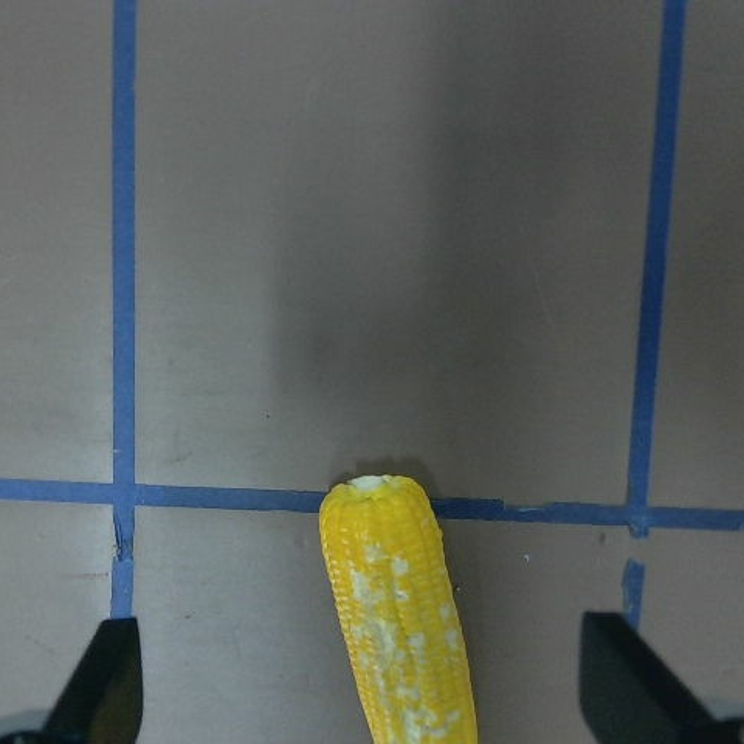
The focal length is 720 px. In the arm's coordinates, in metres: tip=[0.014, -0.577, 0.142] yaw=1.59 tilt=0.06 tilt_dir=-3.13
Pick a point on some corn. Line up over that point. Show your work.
Corn: at (382, 535)
Going straight down, the gripper lands at: (330, 490)
Gap right in the picture: about 0.020 m
Gap up in the picture: about -0.014 m
Picture right, in the arm's axes = (cos(yaw), sin(yaw)) = (cos(1.59), sin(1.59)) = (-0.019, 1.000)
Picture up, in the arm's axes = (-sin(yaw), cos(yaw)) = (-1.000, -0.019)
Move = gap right * picture right + gap up * picture up = 0.020 * (-0.019, 1.000) + (-0.014) * (-1.000, -0.019) = (0.014, 0.020) m
Goal = tip + move = (0.014, -0.577) + (0.014, 0.020) = (0.028, -0.557) m
Distance to move = sqrt(0.014^2 + 0.020^2) = 0.024 m
Lined up already (within 0.02 m)? 0.024 >= 0.02, so no
